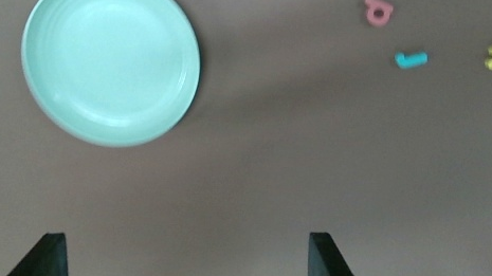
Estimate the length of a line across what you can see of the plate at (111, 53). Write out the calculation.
Real size ≈ 19.7 cm
Edge pixels: (22, 57), (199, 57)
Size in pixels = 199 - 22 = 177 px
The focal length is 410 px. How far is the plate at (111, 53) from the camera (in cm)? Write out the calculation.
Distance = focal length · real size / size in pixels = 410 · 19.7 / 177 = 45.6 cm
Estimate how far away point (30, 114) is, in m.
0.501
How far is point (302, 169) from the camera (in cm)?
50.5
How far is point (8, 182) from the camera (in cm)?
53.2
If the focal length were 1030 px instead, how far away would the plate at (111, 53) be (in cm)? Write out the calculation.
Distance = focal length · real size / size in pixels = 1030 · 19.7 / 177 = 114.6 cm
